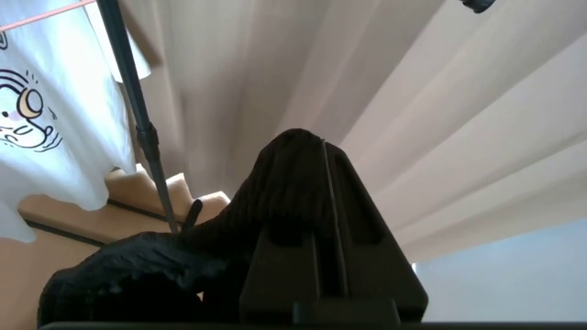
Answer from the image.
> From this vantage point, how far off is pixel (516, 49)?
43.4 centimetres
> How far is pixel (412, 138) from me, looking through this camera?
69.3 centimetres
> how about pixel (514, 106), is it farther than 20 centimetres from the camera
yes
